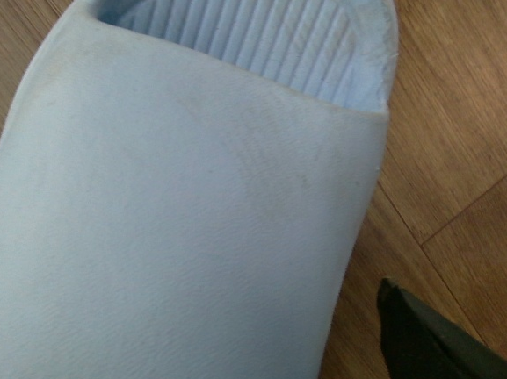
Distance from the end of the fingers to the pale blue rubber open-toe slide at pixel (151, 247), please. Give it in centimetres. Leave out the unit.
4.9
